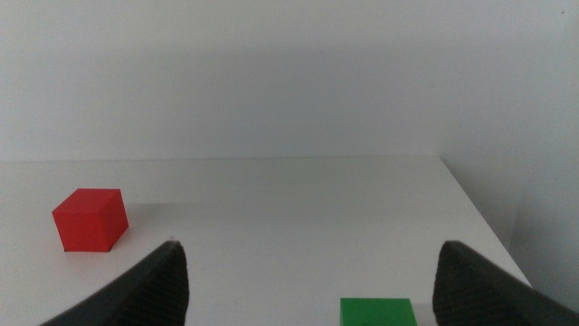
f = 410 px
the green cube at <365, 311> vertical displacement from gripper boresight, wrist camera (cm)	13 down
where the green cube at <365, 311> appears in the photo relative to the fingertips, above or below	below
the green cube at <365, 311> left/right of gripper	right
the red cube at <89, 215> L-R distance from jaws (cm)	22 to the left
